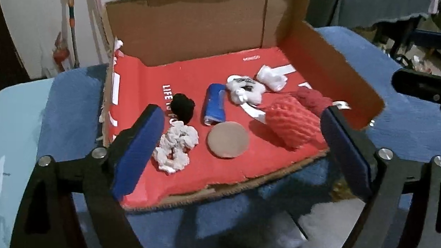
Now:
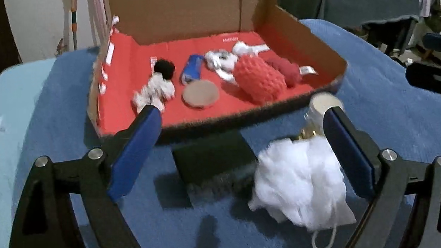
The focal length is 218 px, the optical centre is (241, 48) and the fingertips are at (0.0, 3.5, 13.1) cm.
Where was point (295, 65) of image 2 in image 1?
[328, 99]
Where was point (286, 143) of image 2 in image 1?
[328, 206]
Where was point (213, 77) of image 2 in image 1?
[239, 115]
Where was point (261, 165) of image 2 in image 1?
[310, 240]
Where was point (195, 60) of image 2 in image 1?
[217, 94]
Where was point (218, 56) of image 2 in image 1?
[242, 87]
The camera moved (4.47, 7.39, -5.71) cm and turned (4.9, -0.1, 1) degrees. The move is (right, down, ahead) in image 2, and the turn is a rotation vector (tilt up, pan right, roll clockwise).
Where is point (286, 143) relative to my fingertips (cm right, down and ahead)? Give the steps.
Match in image 1: (328, 206)
Lens distortion: too large to triangulate
Depth by eye ≈ 19.1 cm
Right of the camera ≈ 4.3 cm
Down from the camera ≈ 9.1 cm
Offset = (right, down, depth) - fingertips = (4.3, 9.1, 19.1) - (0.0, 3.5, 13.1) = (4.3, 5.6, 6.0) cm
If I closed now, would that point be between the fingertips? no
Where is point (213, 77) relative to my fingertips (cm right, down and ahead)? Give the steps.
Match in image 1: (239, 115)
Lens distortion: small
Without the rotation = (239, 115) rotated by (-4.9, 0.1, -1) degrees = (241, 136)
Disparity in y = 136 - 77 = 59 px
Pixels from centre = 136 - 48 = 88 px
Depth = (focal length * move down - pixels from centre * move ahead) / disparity = (218 * 7.39 - 88 * (-5.71)) / 59 = (1611.02 - (-502.48)) / 59 = 2113.5 / 59 = 35.8 cm
Right of the camera = (x - centre x) * depth / focal length = (213 - 241) * 35.8 / 218 = -4.6 cm
Down from the camera = (y - centre y) * depth / focal length = (77 - 48) * 35.8 / 218 = 4.8 cm
Offset = (right, down, depth) - fingertips = (-4.6, 4.8, 35.8) - (0.0, 3.5, 13.1) = (-4.6, 1.3, 22.7) cm
If I closed now, would that point be between the fingertips? no
